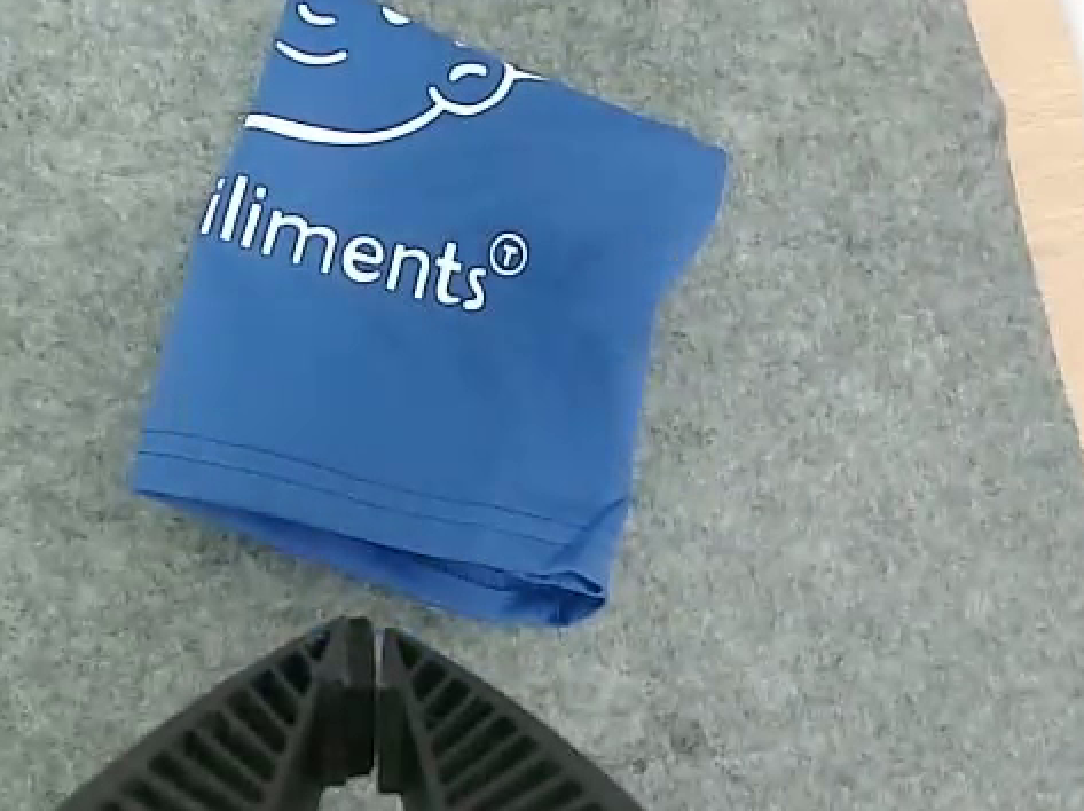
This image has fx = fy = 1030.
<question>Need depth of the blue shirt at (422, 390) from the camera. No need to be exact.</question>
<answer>28 cm</answer>
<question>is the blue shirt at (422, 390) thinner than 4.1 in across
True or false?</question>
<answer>False</answer>
